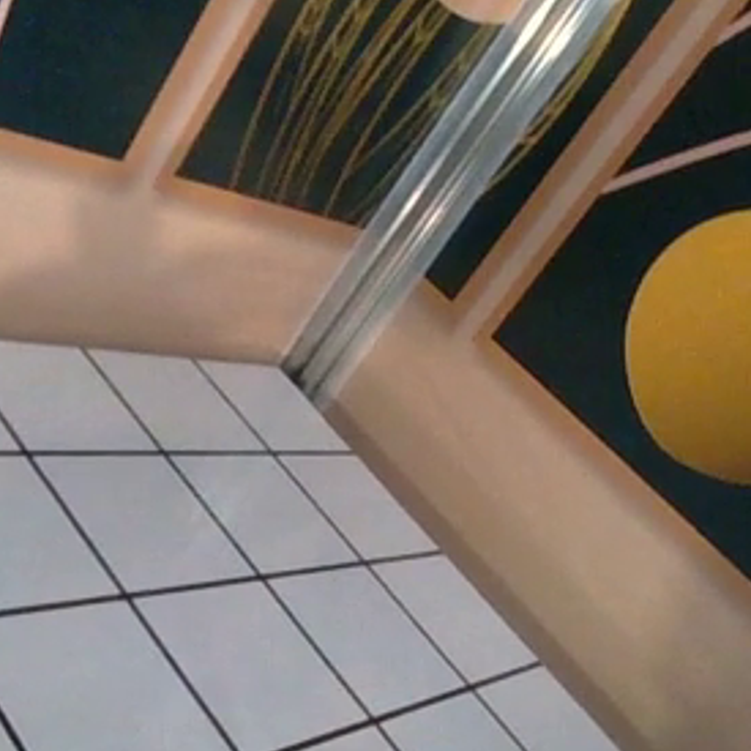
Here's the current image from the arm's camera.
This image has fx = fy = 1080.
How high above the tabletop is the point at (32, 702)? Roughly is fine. It's 0 mm up.
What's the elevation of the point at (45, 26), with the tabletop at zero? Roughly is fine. Its height is 169 mm.
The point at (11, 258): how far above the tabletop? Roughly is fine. Its height is 37 mm.
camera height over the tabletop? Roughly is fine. It's 304 mm up.
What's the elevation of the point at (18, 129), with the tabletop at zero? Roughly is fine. It's 114 mm up.
